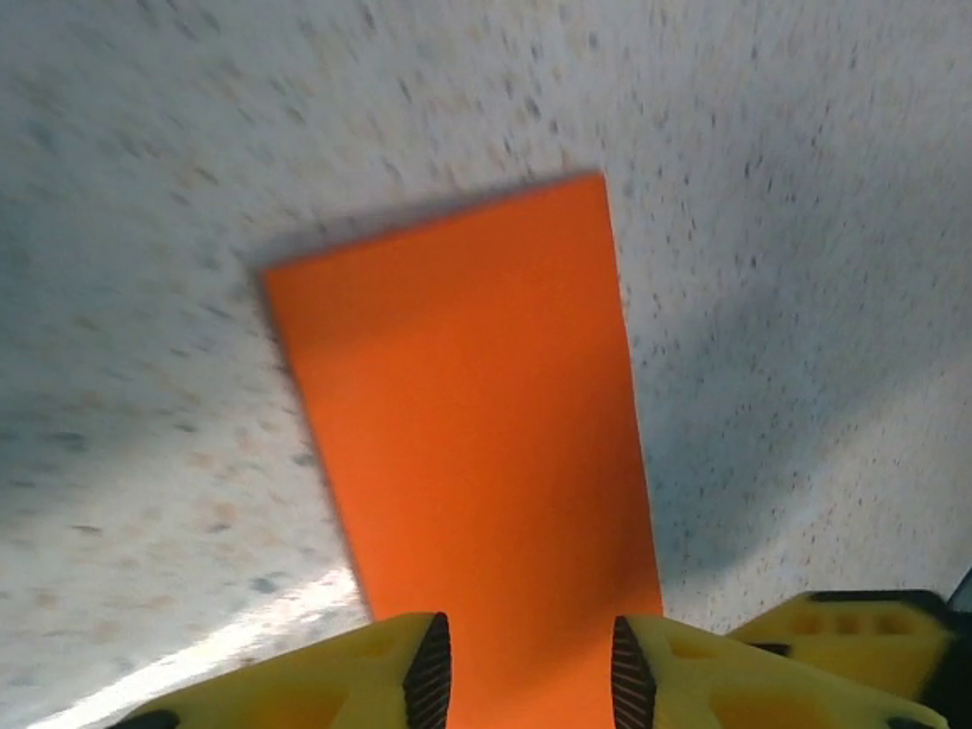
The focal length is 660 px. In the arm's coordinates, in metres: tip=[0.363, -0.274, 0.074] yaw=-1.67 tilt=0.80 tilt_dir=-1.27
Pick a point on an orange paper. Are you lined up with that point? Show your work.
Orange paper: at (459, 355)
Spot straight below the gripper: (326, 525)
Offset right in the picture ≈ 0.035 m
Offset up in the picture ≈ 0.033 m
Picture right, in the arm's axes = (cos(yaw), sin(yaw)) = (cos(-1.67), sin(-1.67)) = (-0.099, -0.995)
Picture up, in the arm's axes = (-sin(yaw), cos(yaw)) = (0.995, -0.099)
Move = offset right × picture right + offset up × picture up = 0.035 × (-0.099, -0.995) + 0.033 × (0.995, -0.099) = (0.029, -0.038) m
Target = tip + move = (0.363, -0.274) + (0.029, -0.038) = (0.392, -0.312) m
Distance to move = √(0.029² + (-0.038)²) = 0.048 m
Lined up (within 0.02 m)? 0.048 ≥ 0.02, so no
